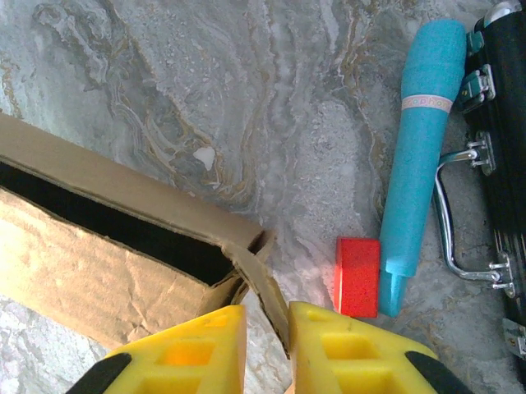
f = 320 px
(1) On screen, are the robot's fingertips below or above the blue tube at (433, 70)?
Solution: Below.
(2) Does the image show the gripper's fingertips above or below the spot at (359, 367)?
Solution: Above.
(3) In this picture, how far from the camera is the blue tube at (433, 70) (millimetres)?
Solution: About 242 mm.
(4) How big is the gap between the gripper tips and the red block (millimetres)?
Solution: About 172 mm.
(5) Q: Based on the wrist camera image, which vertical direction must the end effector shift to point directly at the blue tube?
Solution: Up.
